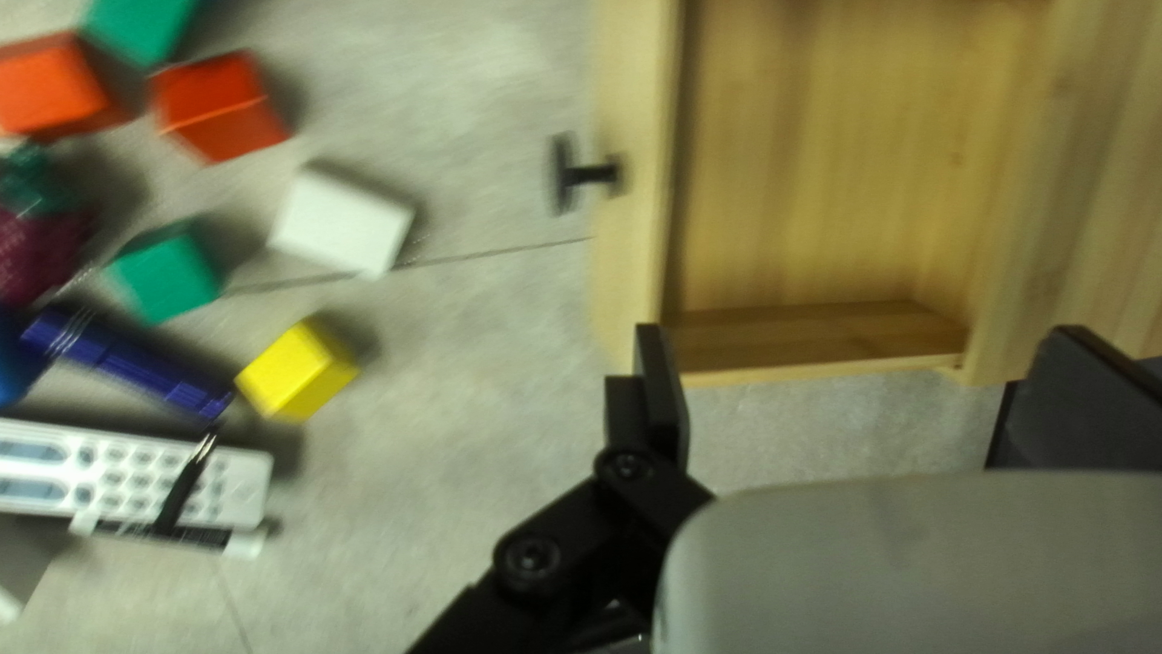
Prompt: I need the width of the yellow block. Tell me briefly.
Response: Maybe 0.049 m.

